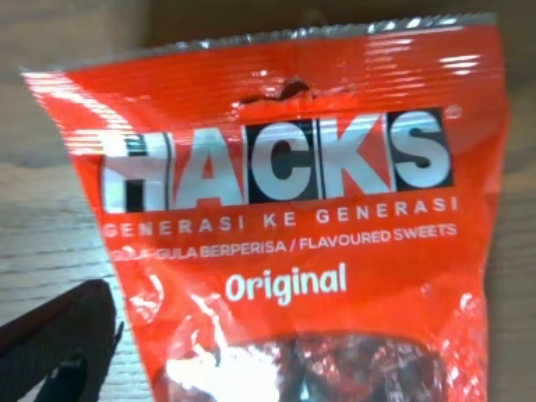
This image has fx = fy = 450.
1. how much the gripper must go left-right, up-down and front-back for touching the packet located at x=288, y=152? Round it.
0.01m left, then 0.02m up, then 0.03m forward.
